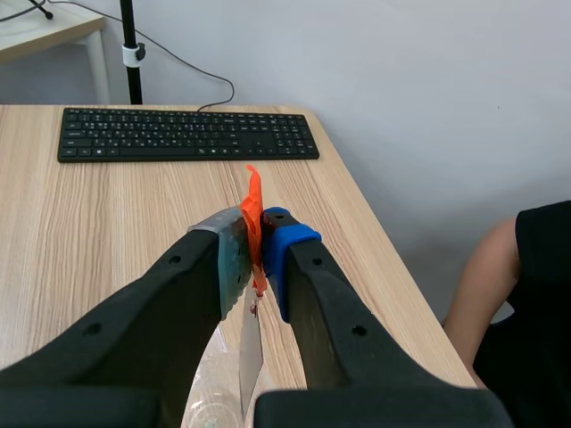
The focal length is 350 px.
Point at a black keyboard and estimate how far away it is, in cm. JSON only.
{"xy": [95, 134], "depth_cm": 53.0}
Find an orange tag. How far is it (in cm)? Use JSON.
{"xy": [252, 218], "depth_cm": 12.1}
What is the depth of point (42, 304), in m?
0.372
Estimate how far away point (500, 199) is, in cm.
70.3
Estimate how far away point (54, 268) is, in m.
0.400
